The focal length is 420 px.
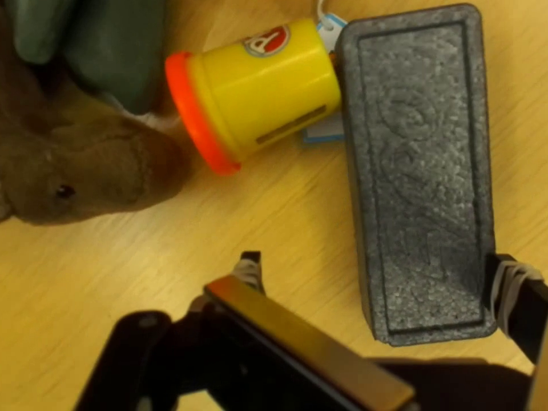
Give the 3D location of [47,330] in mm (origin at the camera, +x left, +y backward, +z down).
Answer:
(120, -229, 67)

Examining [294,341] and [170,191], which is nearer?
[294,341]

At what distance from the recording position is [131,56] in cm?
17.7

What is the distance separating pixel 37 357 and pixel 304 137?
7.35 inches

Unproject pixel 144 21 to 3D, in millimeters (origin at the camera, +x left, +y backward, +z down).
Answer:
(52, -171, -74)

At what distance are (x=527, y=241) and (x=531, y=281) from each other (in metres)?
0.051

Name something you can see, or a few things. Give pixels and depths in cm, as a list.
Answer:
- orange-lidded yellow cylindrical tub (274, 88): 14.6 cm

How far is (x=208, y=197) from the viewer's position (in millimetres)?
199

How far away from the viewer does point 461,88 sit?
0.144 meters

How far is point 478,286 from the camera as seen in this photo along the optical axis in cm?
15.3

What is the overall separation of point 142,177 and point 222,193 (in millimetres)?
49

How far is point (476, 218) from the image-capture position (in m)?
0.150

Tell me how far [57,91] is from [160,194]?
8.5 centimetres

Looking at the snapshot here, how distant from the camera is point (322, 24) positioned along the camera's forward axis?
175 mm

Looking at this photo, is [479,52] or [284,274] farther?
[284,274]

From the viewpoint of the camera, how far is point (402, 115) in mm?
148

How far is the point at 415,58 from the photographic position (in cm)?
14.5

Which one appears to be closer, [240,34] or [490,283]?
[490,283]
